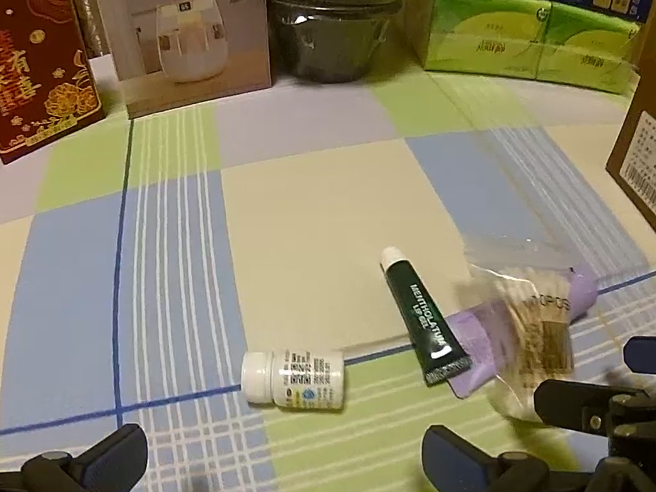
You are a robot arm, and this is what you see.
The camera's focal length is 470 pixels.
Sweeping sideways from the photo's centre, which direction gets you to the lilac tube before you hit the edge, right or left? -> right
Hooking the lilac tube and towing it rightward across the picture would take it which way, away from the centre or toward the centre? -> away from the centre
